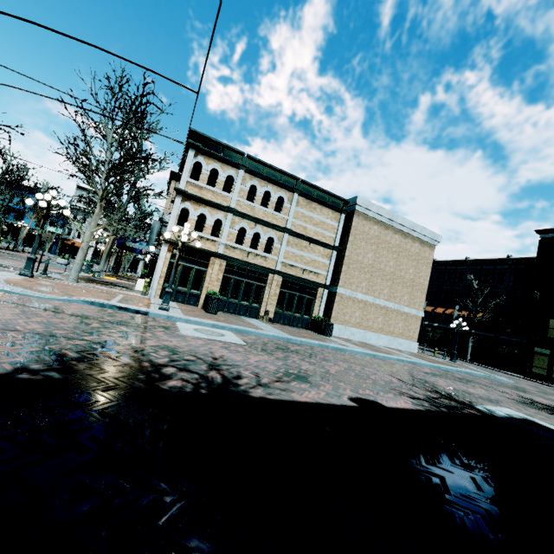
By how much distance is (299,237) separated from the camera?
1880 centimetres

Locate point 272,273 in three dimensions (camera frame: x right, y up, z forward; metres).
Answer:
(-0.31, 0.25, 18.03)

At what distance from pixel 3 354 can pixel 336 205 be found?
1914 centimetres

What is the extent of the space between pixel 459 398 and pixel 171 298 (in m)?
13.9

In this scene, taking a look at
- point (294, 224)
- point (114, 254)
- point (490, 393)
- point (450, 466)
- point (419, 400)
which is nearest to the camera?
point (450, 466)

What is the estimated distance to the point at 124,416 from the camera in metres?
2.94

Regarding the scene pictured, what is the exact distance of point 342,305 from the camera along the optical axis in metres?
20.5

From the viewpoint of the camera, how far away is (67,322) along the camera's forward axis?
621 cm

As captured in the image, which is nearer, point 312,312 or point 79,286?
point 79,286

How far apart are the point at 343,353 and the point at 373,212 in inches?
515

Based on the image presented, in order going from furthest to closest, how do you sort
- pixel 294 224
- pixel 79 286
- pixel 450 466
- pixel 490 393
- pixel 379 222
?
1. pixel 379 222
2. pixel 294 224
3. pixel 79 286
4. pixel 490 393
5. pixel 450 466

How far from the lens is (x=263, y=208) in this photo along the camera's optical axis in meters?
17.7

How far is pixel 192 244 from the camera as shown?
16.0 meters

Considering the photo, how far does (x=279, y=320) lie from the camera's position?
60.9 ft

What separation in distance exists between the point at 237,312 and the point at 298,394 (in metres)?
12.5

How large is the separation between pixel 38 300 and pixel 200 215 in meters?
9.79

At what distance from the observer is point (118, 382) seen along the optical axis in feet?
12.3

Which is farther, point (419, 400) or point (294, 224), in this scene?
point (294, 224)

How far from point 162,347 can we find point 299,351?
5286 mm

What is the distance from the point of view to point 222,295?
56.1ft

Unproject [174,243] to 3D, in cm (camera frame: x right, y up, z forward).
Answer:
(-577, 187, 1558)

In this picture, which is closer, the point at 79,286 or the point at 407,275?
the point at 79,286

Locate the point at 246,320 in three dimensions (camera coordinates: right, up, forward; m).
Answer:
(-1.71, -2.43, 15.41)
